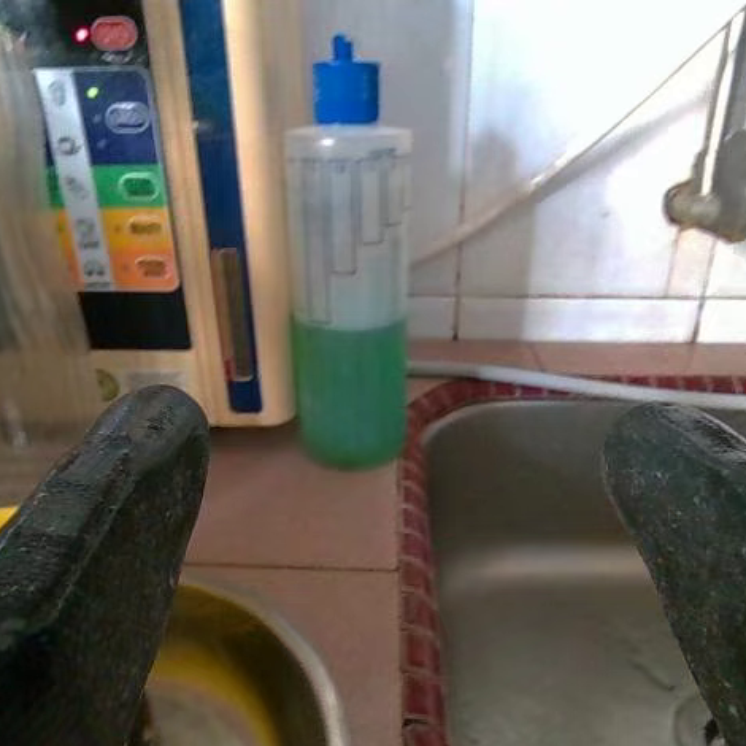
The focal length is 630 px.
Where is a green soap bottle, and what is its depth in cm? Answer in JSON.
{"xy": [348, 162], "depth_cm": 27.9}
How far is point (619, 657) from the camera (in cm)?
42.2
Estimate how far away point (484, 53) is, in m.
0.433
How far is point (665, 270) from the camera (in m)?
0.489
